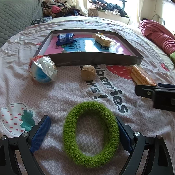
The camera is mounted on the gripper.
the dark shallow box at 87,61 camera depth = 20 cm
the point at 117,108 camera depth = 13 cm
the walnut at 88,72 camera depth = 16 cm
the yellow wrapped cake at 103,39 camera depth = 25 cm
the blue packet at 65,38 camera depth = 25 cm
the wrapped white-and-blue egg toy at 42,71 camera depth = 13 cm
